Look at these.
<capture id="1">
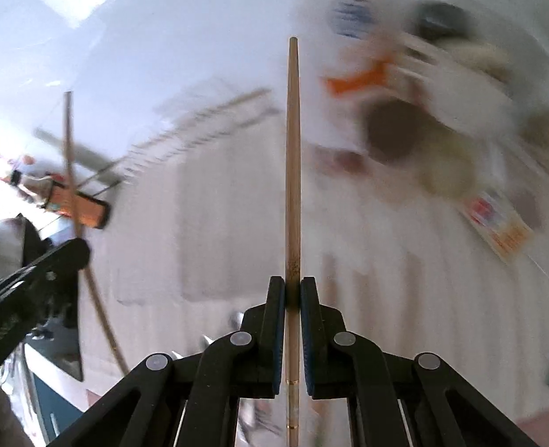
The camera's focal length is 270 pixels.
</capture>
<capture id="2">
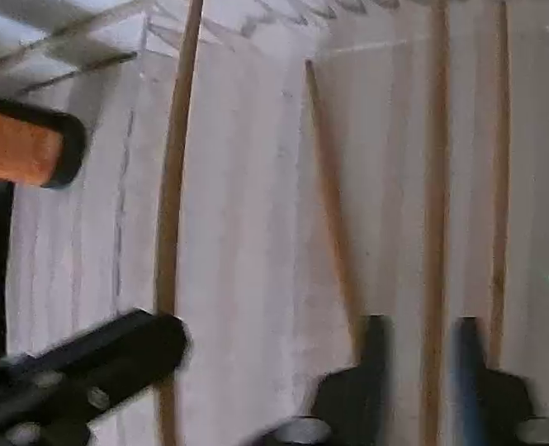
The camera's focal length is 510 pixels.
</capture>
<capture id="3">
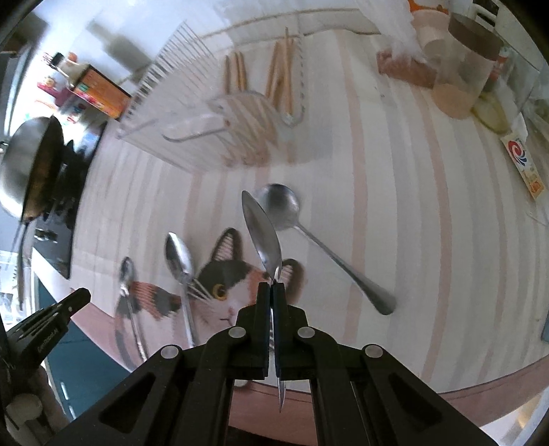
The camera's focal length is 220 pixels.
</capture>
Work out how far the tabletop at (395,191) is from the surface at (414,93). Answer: approx. 13 centimeters
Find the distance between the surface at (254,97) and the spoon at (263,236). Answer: approx. 8 centimeters
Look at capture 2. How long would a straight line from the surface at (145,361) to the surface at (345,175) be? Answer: approx. 15 centimeters
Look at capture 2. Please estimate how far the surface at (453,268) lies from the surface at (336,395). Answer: approx. 14 centimeters
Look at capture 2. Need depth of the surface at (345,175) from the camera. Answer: approx. 25 centimeters
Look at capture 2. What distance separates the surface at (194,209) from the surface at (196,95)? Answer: approx. 7 centimeters
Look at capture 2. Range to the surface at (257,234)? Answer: approx. 28 centimeters
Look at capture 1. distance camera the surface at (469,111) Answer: approx. 14 centimeters
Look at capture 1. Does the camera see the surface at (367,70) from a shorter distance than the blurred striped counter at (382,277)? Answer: yes
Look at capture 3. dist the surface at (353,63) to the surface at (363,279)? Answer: approx. 25 centimeters
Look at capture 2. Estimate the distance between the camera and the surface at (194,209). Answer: approx. 30 centimeters
